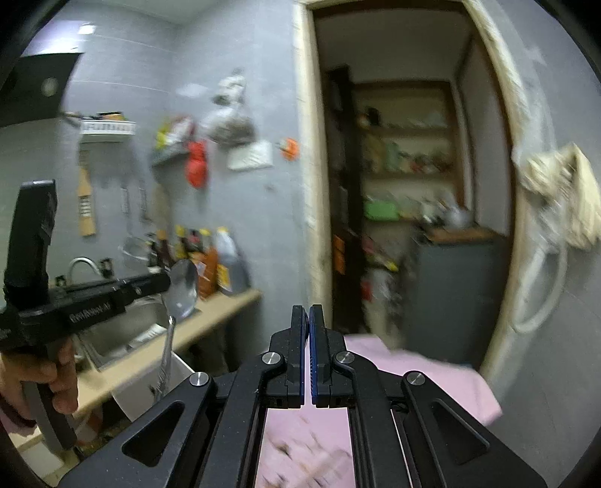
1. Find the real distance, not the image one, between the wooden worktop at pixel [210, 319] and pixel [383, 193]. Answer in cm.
Close to 170.1 cm.
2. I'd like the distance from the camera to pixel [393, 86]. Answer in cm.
It's about 144.3 cm away.
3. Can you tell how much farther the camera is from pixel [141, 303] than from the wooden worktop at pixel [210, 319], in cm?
Around 11.6 cm deeper.
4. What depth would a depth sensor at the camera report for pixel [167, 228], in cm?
That's 100.9 cm.
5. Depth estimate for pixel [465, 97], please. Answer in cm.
About 110.1 cm from the camera.
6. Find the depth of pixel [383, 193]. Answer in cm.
I'd say 185.0 cm.
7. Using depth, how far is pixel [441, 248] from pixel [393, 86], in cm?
About 148.6 cm.
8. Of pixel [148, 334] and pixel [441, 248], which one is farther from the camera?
Pixel [441, 248] sits farther back.
